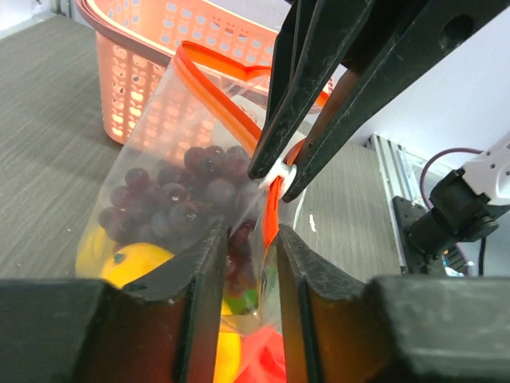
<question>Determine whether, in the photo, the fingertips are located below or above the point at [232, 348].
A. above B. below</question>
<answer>A</answer>
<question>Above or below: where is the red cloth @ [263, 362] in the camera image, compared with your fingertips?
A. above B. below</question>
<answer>B</answer>
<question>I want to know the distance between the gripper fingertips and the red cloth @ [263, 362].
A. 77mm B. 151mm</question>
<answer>B</answer>
